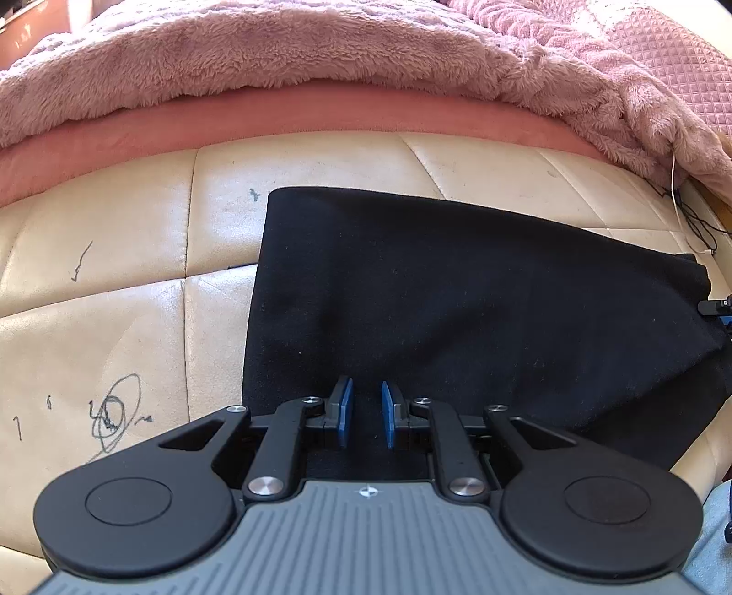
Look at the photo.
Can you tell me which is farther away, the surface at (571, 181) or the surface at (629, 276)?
The farther one is the surface at (571, 181).
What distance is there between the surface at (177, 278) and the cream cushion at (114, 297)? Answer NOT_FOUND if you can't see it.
Straight line: 0.047m.
